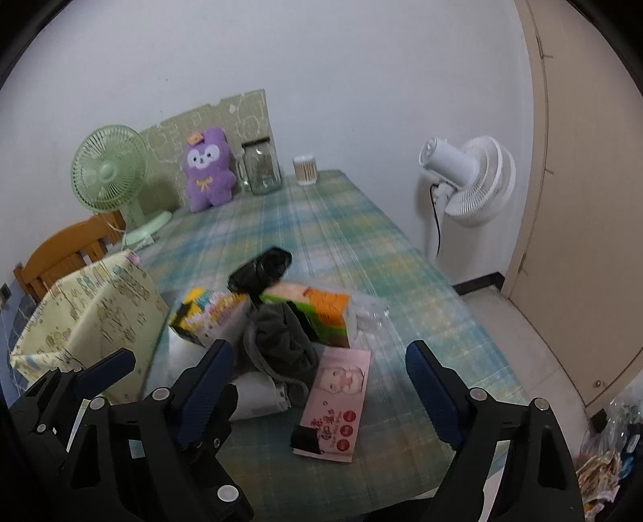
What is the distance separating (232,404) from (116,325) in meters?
0.161

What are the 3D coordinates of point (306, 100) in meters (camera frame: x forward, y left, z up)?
(0.552, 0.037, 0.483)

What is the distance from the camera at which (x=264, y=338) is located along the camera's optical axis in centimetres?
16.7

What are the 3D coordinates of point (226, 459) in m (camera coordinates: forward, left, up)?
(0.135, 0.068, -0.133)

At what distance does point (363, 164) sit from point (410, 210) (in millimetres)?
244

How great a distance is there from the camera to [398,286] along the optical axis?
0.257 metres

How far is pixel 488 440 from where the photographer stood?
45 mm

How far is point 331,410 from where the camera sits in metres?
0.157

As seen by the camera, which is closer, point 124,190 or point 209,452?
point 209,452

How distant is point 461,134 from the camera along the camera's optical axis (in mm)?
653

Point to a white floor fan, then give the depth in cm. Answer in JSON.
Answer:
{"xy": [466, 181], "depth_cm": 55.1}

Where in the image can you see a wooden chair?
(64,253)

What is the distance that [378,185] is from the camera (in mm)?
739

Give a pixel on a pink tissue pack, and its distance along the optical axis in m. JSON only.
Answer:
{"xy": [340, 402], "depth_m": 0.161}

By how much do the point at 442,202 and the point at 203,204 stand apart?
655mm

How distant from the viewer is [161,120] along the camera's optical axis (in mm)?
491

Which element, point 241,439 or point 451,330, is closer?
point 241,439

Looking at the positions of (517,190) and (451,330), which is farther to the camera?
(517,190)

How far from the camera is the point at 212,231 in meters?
0.454

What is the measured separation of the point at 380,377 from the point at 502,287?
1.323 meters
